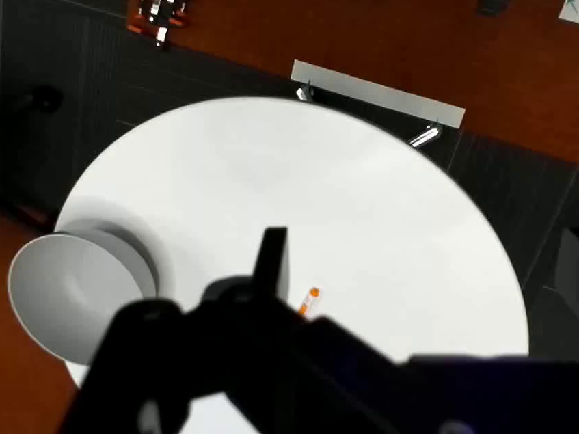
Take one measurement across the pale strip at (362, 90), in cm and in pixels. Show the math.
Actual size ≈ 45.8 cm
Edge pixels: (291, 70), (461, 119)
Size in pixels = √((461 - 291)² + (119 - 70)²) = 177 px
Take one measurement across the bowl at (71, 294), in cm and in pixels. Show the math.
Actual size ≈ 12.8 cm
Edge pixels: (29, 334), (106, 251)
Size in pixels = √((106 - 29)² + (334 - 251)²) = 113 px
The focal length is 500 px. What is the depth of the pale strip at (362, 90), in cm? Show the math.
Depth = focal length × actual size / size in pixels = 500 × 45.8 / 177 = 129.4 cm
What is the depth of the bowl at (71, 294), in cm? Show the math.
Depth = focal length × actual size / size in pixels = 500 × 12.8 / 113 = 56.6 cm
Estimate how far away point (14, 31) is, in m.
1.43
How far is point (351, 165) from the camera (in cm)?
53.3
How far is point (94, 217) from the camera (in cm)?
59.6
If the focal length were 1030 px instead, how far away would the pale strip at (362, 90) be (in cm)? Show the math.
Depth = focal length × actual size / size in pixels = 1030 × 45.8 / 177 = 266.5 cm
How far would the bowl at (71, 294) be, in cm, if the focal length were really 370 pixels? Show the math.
Depth = focal length × actual size / size in pixels = 370 × 12.8 / 113 = 41.9 cm
